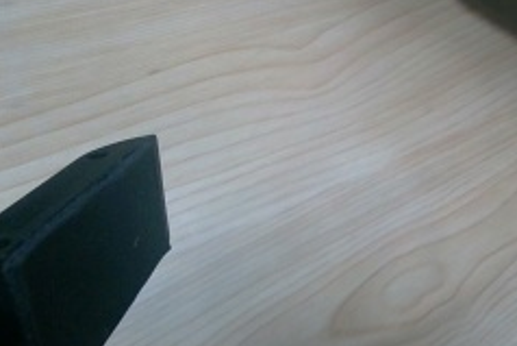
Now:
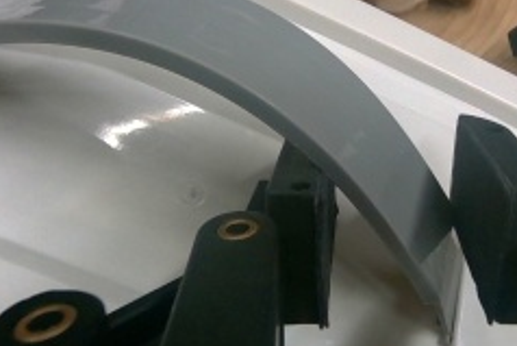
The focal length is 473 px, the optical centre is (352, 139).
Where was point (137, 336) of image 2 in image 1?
on the gripper
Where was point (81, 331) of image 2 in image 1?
on the gripper
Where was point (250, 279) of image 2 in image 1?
on the gripper
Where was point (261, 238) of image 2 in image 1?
on the gripper
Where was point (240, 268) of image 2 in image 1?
on the gripper
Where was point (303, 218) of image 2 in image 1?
on the gripper
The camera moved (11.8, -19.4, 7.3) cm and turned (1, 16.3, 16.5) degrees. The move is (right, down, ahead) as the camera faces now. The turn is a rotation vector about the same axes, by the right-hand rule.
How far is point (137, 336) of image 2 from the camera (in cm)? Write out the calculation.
Match in image 1: it moves with the camera, so can't triangulate
Estimated depth ≈ 6.3 cm
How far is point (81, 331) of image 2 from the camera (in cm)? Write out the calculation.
Match in image 1: it moves with the camera, so can't triangulate
Estimated depth ≈ 5.4 cm
